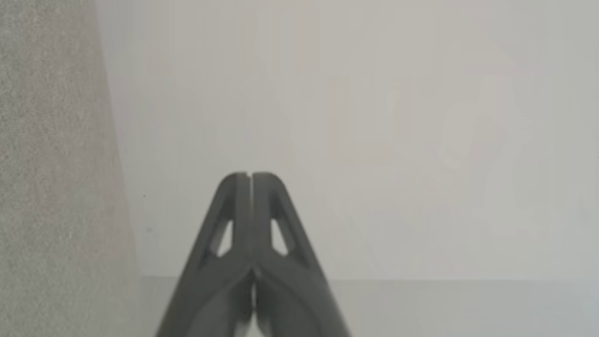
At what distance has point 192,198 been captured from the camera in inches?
30.53

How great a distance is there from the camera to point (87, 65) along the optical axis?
0.350m

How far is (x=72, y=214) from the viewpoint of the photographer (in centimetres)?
32.4

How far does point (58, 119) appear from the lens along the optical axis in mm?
293

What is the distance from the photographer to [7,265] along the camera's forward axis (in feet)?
0.801

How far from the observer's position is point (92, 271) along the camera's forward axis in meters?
0.368

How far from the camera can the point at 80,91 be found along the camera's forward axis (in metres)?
0.334

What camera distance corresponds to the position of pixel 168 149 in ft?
2.360

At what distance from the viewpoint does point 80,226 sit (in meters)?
0.336
